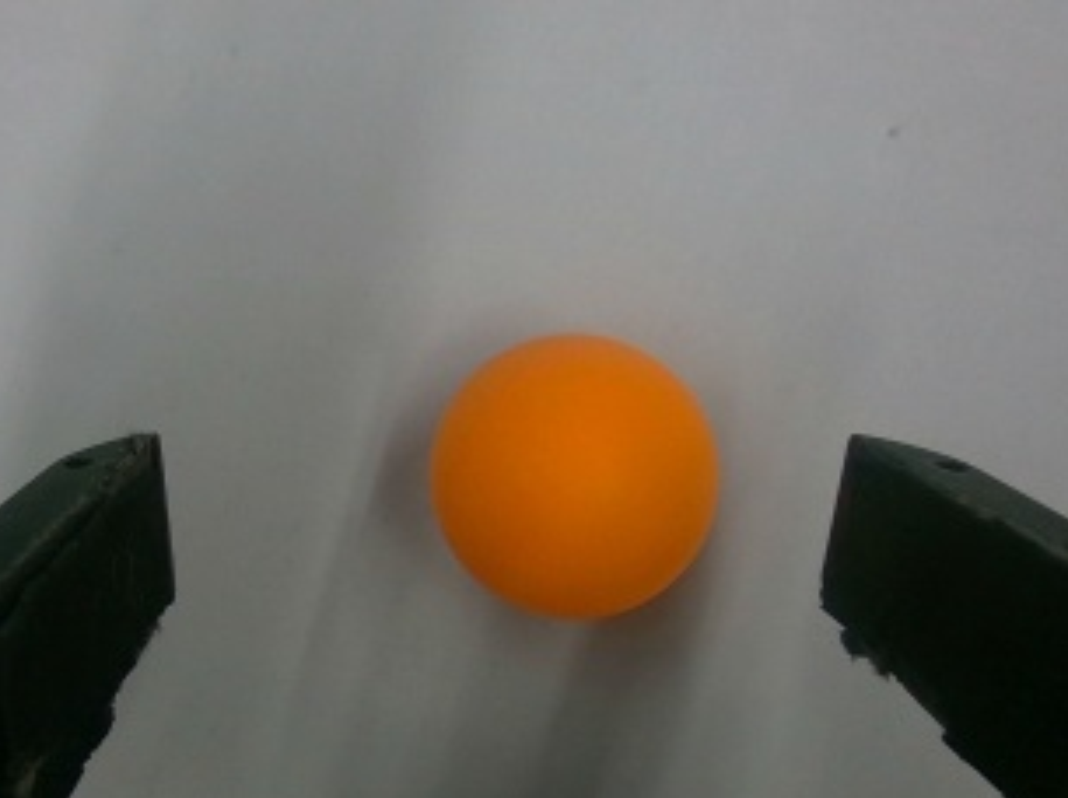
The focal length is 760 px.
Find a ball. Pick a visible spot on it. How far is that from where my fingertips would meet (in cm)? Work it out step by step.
Where the fingertips would meet: at (495, 470), depth ≈ 11.4 cm
Ball: at (576, 474), depth ≈ 9.6 cm
Ahead = object depth - fingertip depth = 9.6 - 11.4 = -1.8 cm
Right of the fingertips ≈ 0.9 cm
Down from the fingertips ≈ -0.1 cm
Total distance = √(ahead² + right² + down²) = √((-1.8)² + 0.9² + (-0.1)²) = 2.0 cm
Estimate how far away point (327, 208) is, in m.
0.141
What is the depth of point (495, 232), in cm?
13.6
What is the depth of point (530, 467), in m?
0.097
